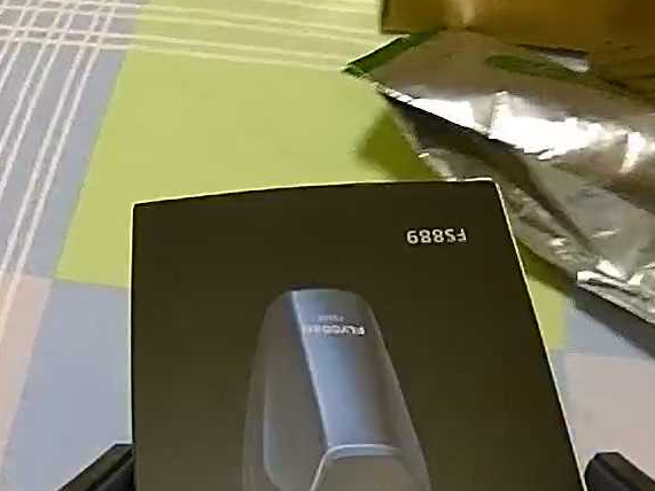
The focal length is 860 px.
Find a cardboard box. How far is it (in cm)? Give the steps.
Position in the image: (357, 469)
Opposite edges: (137, 456), (565, 433)
Apparent size = √((565 - 137)² + (456 - 433)²) = 429 px
Physical size ≈ 7.5 cm
Depth = focal length × physical size / apparent size = 860 × 7.5 / 429 = 15.0 cm
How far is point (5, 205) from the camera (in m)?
0.246
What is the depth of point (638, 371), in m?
0.245
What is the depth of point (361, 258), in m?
0.168
